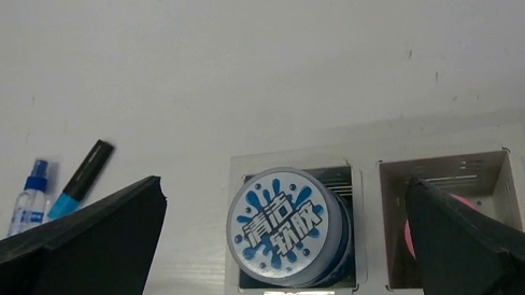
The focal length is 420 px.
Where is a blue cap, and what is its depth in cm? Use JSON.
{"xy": [36, 182], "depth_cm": 49.6}
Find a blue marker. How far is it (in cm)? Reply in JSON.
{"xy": [81, 182], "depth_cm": 48.4}
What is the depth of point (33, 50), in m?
0.625
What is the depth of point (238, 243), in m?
0.235
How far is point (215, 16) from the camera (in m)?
0.531
